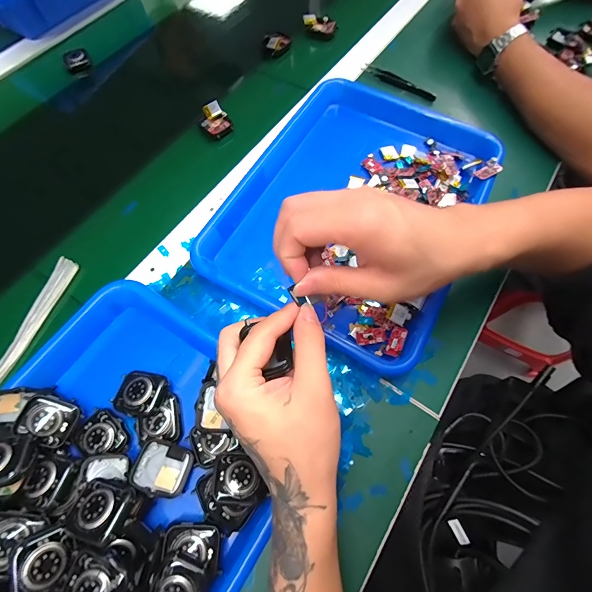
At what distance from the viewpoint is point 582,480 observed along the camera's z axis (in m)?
0.292

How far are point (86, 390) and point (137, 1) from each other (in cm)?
69.6

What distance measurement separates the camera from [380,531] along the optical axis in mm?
266

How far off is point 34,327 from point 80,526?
0.631 ft

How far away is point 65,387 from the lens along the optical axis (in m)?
0.298

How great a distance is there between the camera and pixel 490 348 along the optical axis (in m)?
1.005

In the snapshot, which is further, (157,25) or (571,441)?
(157,25)

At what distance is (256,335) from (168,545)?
0.587 ft

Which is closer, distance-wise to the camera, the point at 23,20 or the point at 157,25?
the point at 23,20

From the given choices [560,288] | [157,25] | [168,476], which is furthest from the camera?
[157,25]

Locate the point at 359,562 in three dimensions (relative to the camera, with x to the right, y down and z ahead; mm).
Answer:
(49, 207, 253)

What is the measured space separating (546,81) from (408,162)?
7.61 inches

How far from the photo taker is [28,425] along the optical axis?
0.263 m

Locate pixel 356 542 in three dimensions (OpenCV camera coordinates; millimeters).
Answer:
(48, 197, 260)

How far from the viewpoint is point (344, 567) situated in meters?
0.250

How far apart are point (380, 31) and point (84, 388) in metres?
1.320

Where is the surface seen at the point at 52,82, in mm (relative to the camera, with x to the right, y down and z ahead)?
(-451, -394, 600)

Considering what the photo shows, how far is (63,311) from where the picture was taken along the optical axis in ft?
1.093

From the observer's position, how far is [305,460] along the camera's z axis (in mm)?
185

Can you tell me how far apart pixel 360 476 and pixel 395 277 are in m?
0.185

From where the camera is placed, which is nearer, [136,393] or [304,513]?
[304,513]

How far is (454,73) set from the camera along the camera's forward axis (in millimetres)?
490

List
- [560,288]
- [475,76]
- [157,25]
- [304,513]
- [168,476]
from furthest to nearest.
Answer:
[157,25], [475,76], [560,288], [168,476], [304,513]
